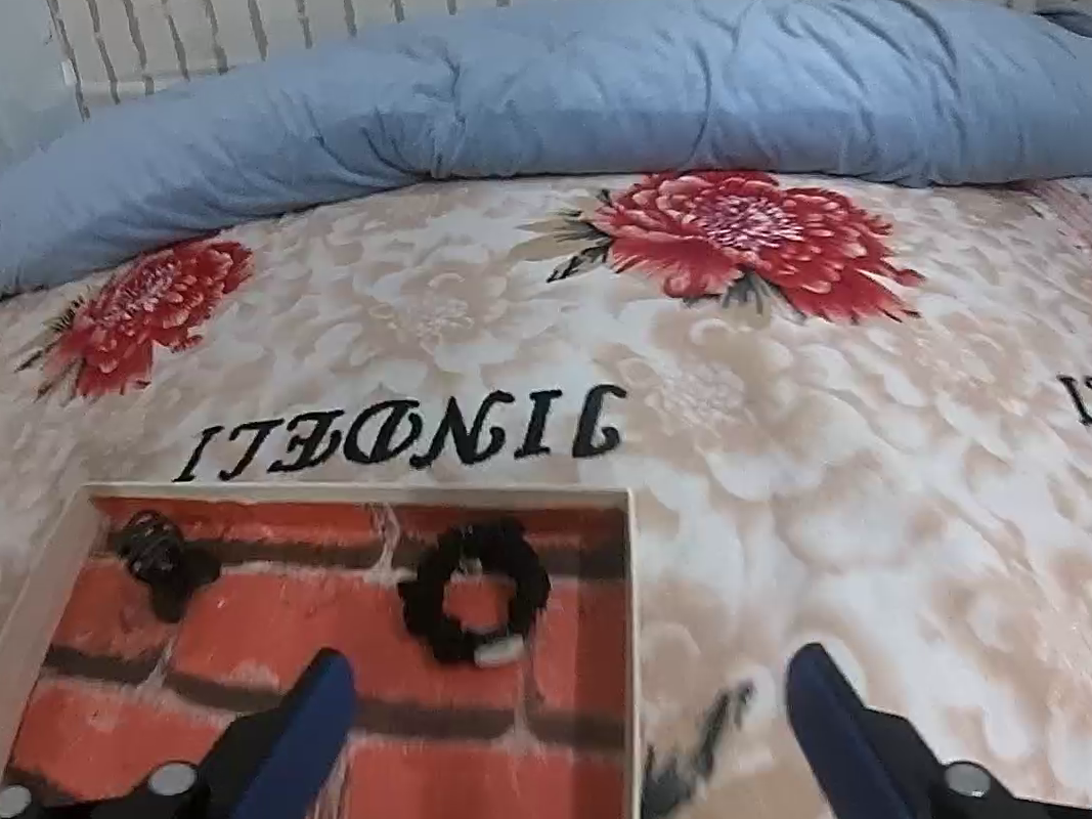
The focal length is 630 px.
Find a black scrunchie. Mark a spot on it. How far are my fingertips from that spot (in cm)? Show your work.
Where the fingertips would meet: pixel (572, 650), depth ≈ 12.9 cm
Black scrunchie: pixel (499, 546), depth ≈ 27.7 cm
Forward = object depth - fingertip depth = 27.7 - 12.9 = 14.8 cm
Right of the fingertips ≈ -3.1 cm
Down from the fingertips ≈ -0.6 cm
Straight-line distance = √(forward² + right² + down²) = √(14.8² + (-3.1)² + (-0.6)²) = 15.1 cm
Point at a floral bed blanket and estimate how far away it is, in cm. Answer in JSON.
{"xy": [1079, 527], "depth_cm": 26.3}
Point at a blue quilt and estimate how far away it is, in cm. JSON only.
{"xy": [891, 88], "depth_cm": 48.5}
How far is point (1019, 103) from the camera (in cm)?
44.4
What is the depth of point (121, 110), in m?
0.652
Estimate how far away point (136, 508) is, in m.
0.310
